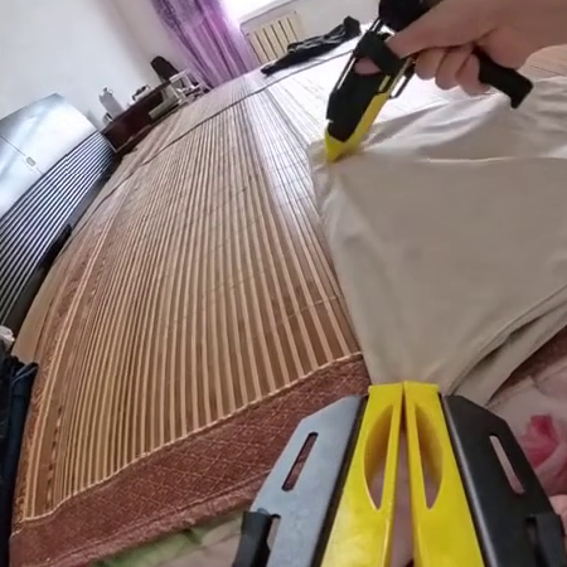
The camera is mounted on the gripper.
Q: delta depth point 173,182 vs point 383,315? A rough figure will do. Spell it out.
A: Eighty-one centimetres
Q: From the camera, how far is point 422,240? A rough figure will do. Spell it out.
A: Thirty-five centimetres
Q: hey which is further back, point 256,182 or point 352,164
A: Point 256,182
Q: Is point 155,208 more than 230 centimetres from where the picture was taken? Reply YES or NO.
A: NO
Q: What's the z-distance of point 141,527 from the camera? A rough figure will do. Spell it out.
A: Thirty-one centimetres
